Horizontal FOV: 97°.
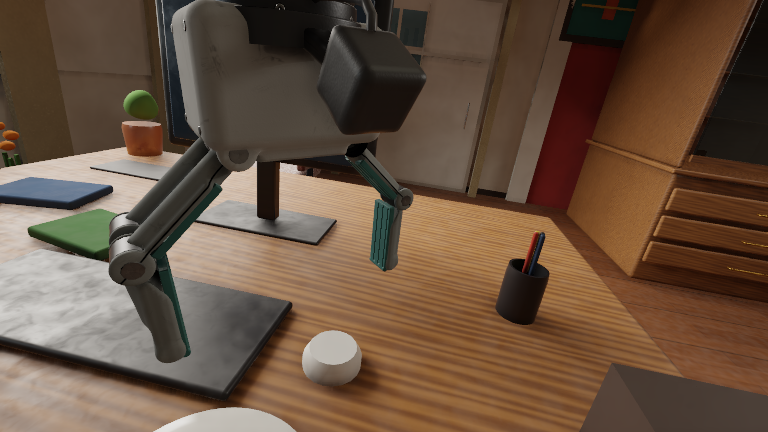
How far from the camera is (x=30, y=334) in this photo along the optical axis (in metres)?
0.541

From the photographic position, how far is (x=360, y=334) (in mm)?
665

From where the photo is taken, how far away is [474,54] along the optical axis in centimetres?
407.3

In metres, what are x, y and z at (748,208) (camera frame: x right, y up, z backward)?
(2.654, 0.055, -2.494)

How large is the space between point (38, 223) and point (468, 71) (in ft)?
13.678

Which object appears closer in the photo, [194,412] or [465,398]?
[194,412]

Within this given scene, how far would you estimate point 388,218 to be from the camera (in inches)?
8.74

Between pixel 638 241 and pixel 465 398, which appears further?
pixel 638 241

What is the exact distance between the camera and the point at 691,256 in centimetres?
267.2

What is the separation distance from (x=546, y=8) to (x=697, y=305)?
334.2cm

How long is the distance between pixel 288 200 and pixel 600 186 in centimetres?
348.1

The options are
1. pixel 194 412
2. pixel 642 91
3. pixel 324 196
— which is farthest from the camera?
pixel 642 91

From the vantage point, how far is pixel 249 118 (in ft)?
0.439

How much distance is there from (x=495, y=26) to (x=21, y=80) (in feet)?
14.345

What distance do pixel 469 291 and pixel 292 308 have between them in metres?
0.432

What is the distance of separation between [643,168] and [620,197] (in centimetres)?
35.2

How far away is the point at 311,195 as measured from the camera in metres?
1.389

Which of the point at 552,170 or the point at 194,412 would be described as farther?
the point at 552,170

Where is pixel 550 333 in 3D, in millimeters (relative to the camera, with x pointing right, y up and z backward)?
(362, -256, -745)

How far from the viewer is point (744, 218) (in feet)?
8.269

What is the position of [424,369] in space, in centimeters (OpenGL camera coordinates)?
(7.1, -27.0, -60.3)

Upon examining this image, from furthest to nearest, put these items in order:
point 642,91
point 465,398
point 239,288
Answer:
1. point 642,91
2. point 239,288
3. point 465,398

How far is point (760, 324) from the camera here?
2427 mm
